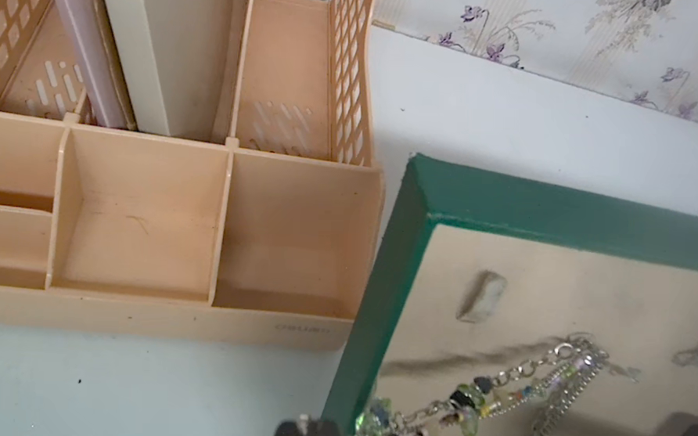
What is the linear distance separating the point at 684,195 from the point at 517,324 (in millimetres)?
423

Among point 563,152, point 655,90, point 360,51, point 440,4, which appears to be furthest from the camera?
point 655,90

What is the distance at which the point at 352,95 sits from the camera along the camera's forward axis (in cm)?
35.9

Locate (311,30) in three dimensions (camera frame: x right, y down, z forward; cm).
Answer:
(-3.7, -16.4, 47.1)

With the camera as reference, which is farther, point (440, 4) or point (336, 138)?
point (440, 4)

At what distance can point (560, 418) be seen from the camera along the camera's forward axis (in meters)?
0.214

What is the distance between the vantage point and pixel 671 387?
8.24 inches

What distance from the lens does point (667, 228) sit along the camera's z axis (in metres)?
0.161

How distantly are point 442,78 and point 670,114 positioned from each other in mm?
265

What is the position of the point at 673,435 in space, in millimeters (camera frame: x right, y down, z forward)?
(124, 76, 226)

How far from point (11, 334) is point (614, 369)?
0.286 metres

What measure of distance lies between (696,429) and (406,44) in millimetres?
390

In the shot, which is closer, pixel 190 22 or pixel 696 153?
pixel 190 22

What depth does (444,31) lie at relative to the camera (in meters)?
0.555

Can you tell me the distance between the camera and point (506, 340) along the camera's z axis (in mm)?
187

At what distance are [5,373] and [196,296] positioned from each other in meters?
0.102

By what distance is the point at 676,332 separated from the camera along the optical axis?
19.3 centimetres

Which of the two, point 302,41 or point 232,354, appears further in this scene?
point 302,41

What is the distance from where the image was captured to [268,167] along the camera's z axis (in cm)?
27.6

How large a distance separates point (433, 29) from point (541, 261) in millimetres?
435

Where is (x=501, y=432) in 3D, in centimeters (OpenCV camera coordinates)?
(5.6, 7.3, 21.5)

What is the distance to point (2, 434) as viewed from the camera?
26.0cm

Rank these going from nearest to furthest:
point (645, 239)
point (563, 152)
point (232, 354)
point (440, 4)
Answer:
point (645, 239), point (232, 354), point (563, 152), point (440, 4)
